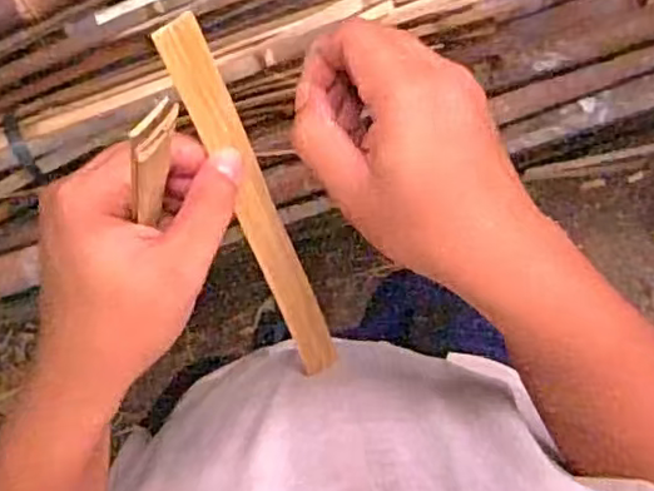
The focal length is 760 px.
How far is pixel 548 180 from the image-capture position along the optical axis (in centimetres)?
155.3

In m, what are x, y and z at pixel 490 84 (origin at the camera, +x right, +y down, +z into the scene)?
(0.220, -0.220, 1.071)

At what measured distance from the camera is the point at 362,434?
14.33 inches

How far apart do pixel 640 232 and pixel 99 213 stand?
145.7cm

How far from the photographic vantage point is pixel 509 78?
1.08 m

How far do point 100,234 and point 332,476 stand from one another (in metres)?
0.14

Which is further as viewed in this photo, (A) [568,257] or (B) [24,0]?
(B) [24,0]

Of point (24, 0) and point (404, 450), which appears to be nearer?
point (404, 450)

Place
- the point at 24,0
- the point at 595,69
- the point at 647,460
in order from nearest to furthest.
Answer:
1. the point at 647,460
2. the point at 24,0
3. the point at 595,69

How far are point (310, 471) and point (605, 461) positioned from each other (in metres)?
0.15

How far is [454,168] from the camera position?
327 mm

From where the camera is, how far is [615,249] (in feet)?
5.32

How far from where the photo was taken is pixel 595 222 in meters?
1.61

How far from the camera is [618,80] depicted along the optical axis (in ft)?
3.90

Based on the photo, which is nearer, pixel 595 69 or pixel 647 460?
pixel 647 460

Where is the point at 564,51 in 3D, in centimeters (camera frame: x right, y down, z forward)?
(33.0, -27.2, 111.4)

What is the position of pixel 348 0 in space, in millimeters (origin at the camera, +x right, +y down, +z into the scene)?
(26, -306, 960)

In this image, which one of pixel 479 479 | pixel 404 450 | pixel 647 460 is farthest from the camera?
pixel 647 460

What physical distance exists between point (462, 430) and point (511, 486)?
59 millimetres

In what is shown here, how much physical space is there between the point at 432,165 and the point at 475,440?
12.4 cm

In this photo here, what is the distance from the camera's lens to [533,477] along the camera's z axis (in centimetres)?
30.9

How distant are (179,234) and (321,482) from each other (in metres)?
0.12

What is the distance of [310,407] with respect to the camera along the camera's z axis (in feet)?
1.30
